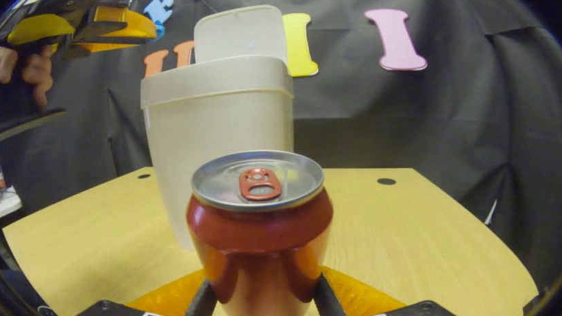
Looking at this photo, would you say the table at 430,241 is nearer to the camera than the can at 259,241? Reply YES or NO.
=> NO
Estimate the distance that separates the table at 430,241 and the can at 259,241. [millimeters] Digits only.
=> 344
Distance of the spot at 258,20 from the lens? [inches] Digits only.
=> 14.1
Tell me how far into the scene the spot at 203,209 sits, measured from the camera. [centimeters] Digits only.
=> 7.9
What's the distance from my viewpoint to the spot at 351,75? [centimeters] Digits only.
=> 63.4
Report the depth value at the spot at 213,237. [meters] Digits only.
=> 0.075
